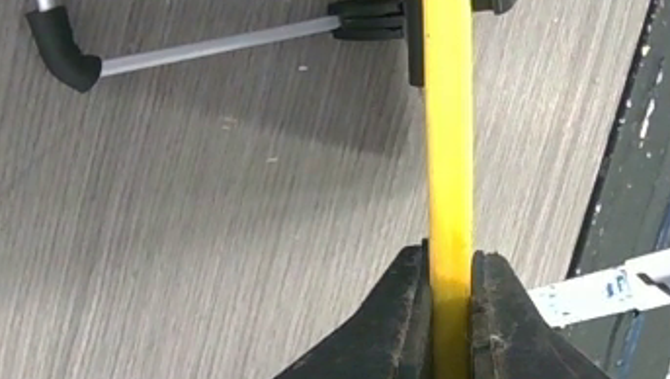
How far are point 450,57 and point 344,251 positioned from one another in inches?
9.28

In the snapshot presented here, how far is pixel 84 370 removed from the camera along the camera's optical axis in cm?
29.7

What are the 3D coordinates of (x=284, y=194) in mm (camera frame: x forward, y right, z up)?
(317, -17, -2)

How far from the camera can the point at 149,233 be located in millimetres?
295

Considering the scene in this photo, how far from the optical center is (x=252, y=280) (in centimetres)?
32.0

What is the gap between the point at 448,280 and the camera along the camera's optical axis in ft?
0.391

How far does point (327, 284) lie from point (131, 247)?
0.080 m

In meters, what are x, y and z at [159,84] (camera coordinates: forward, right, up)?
(0.283, -0.055, 0.034)

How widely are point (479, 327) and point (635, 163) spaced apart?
0.340 metres

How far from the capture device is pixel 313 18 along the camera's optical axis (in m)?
0.303

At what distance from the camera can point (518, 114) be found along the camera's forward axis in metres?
0.365

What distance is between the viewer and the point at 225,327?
0.320m

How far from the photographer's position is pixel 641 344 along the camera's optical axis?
1.487ft

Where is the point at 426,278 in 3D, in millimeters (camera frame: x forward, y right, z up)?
(124, 14, -13)

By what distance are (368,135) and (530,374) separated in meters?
0.246

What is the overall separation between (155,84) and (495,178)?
0.516 feet

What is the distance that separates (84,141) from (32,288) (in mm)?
49

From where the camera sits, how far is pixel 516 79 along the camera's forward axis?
359 mm
